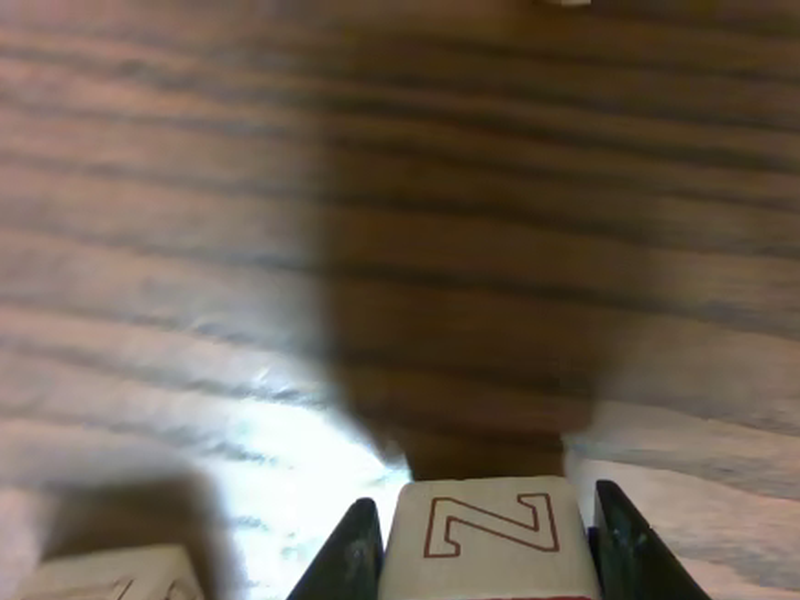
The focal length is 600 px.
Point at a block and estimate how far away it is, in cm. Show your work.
Location: (487, 578)
Edge pixels: (384, 568), (593, 568)
Size in the image = 593 - 384 = 209 px
Physical size: about 2.8 cm
Distance from the camera = focal length * physical size / size in the image = 600 * 2.8 / 209 = 8.0 cm
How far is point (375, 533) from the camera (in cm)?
8.5
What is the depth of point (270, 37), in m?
0.090
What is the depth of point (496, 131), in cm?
9.5
